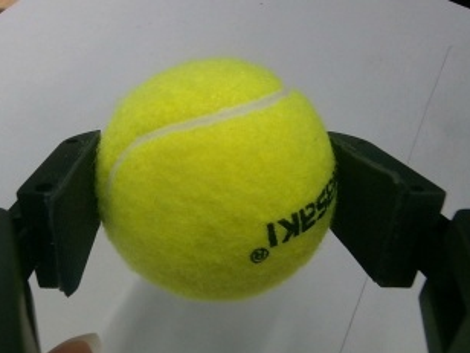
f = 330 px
**What's the actual width across the tennis ball?**
roughly 6.5 cm

**The tennis ball — depth?**
roughly 7.8 cm

